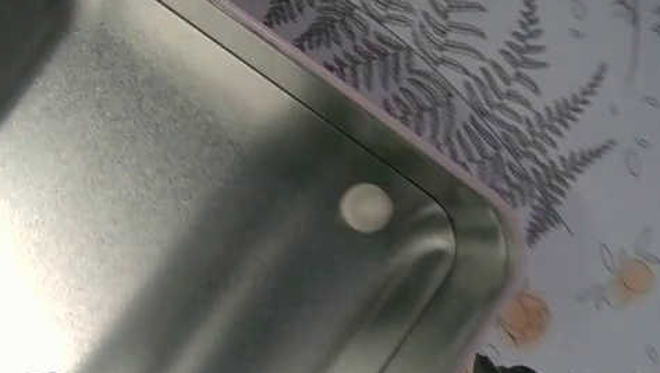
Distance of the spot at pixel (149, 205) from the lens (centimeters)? About 20.2 cm
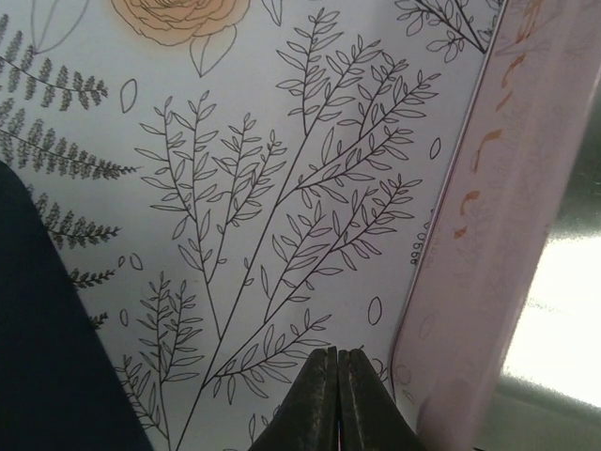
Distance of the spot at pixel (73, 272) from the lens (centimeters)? About 12.1 cm
